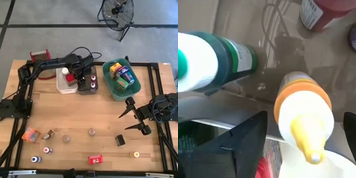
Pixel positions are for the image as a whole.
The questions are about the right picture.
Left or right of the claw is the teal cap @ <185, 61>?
left
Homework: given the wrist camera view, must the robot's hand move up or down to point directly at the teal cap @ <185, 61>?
up
